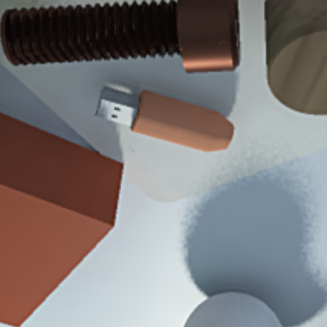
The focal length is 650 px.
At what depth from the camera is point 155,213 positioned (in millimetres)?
266

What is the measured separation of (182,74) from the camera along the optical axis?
0.207 metres

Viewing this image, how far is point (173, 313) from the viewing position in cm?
33.1

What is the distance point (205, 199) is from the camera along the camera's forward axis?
0.257 meters

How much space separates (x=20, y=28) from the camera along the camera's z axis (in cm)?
17.9

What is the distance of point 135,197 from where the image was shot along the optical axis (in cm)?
25.9

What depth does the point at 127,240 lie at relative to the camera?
0.283 meters

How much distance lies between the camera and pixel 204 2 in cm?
16.5

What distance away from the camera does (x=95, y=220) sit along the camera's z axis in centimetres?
22.3
